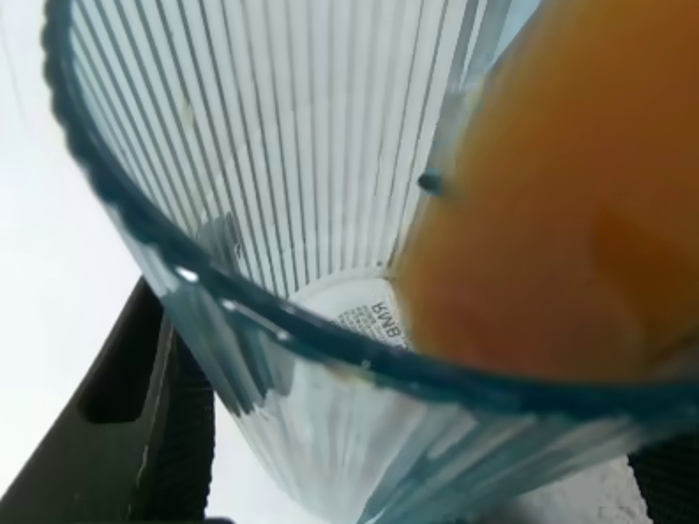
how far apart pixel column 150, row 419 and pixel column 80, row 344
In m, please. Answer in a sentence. Measured in 3D, the distance from pixel column 150, row 419 to pixel column 80, row 344 is 0.360 m.
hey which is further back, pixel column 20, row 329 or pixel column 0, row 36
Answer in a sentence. Of pixel column 20, row 329 and pixel column 0, row 36, the camera is farther from pixel column 20, row 329.
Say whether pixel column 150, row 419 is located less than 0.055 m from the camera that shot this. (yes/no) no
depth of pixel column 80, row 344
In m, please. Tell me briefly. Pixel column 80, row 344 sits 0.399 m from the camera.
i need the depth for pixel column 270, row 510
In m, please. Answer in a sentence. As far as I can tell, pixel column 270, row 510 is 0.425 m from the camera.
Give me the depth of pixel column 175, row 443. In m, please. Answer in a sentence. Seen from the camera, pixel column 175, row 443 lies at a depth of 0.082 m.
